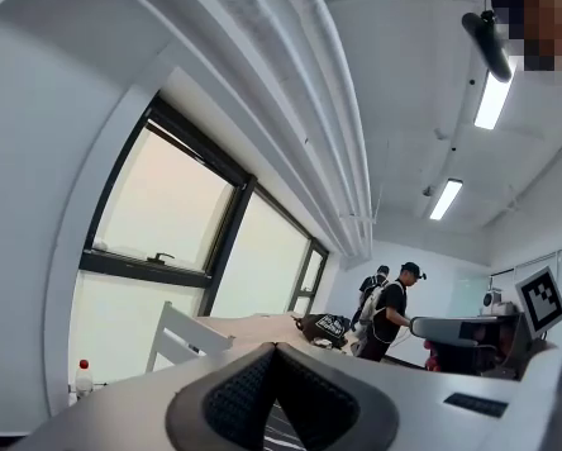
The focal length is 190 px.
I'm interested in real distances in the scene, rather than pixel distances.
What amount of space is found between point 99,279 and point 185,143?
0.892m

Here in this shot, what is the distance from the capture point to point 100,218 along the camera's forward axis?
72.7 cm

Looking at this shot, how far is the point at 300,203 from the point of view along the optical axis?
1790 millimetres

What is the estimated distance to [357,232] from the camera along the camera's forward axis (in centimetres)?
278.1

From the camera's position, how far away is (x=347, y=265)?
4.317 m

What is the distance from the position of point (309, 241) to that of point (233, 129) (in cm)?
220.1

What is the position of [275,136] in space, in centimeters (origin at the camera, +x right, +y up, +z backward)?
(-3.7, 62.1, -129.0)

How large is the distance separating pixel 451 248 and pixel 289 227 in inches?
154.08

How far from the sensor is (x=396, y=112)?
204.7cm

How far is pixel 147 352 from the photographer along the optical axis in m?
0.948

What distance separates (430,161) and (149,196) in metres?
3.479

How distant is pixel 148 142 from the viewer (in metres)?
0.913

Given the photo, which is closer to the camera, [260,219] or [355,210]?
[260,219]

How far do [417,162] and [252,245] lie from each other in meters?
2.823

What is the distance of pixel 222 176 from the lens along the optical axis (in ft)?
4.325

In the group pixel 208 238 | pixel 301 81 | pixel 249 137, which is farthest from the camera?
pixel 208 238

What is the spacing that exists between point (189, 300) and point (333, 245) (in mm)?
2410

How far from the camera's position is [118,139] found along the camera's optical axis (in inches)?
21.01

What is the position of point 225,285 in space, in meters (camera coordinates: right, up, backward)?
(-0.473, -0.510, -1.541)

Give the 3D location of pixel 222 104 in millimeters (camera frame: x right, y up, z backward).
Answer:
(-291, 622, -887)

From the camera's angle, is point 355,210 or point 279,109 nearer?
point 279,109

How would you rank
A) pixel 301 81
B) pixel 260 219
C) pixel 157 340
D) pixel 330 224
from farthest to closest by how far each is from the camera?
pixel 330 224
pixel 260 219
pixel 301 81
pixel 157 340
